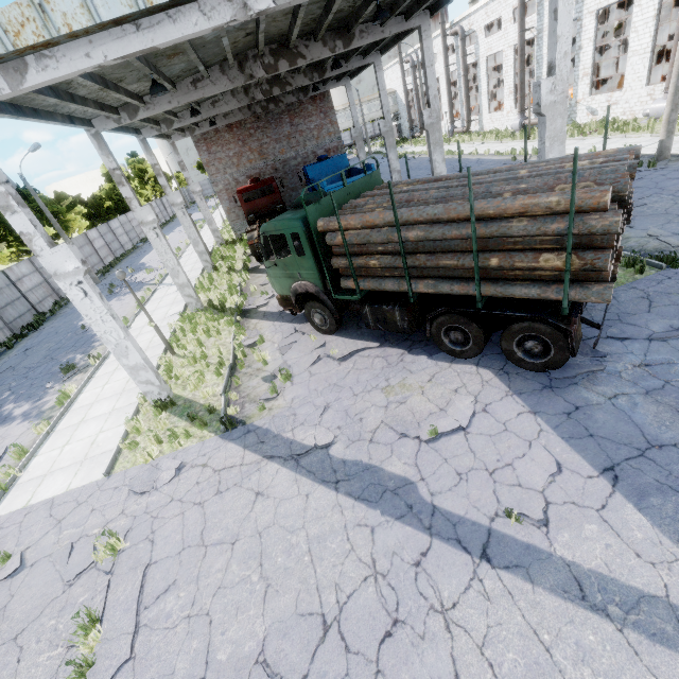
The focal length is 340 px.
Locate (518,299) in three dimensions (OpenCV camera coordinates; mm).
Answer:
(3661, -815, 6953)

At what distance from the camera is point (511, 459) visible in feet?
18.6

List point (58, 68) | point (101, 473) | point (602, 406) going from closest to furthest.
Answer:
point (602, 406)
point (58, 68)
point (101, 473)

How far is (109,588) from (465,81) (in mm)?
49687

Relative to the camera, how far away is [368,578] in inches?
190

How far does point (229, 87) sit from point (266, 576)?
601 inches

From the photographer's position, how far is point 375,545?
5.16 metres

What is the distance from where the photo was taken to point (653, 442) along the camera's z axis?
17.3 ft

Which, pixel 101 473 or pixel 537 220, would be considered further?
pixel 101 473

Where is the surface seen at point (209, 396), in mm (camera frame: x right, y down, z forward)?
(-3738, 1633, 9766)

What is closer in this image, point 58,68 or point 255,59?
point 58,68

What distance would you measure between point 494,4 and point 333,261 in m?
40.6

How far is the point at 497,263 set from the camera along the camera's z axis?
602cm

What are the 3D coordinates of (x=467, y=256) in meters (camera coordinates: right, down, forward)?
(2.39, -1.56, 6.34)

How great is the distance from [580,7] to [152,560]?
1563 inches

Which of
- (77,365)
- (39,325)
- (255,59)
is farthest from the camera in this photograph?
(39,325)

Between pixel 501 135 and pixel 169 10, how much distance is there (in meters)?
35.1

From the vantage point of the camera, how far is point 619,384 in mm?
6301

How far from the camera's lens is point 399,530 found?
5242mm

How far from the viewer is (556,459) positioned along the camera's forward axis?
5.47m

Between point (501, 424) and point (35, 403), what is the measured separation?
52.0ft

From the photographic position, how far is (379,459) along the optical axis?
6.42m

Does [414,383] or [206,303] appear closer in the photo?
[414,383]
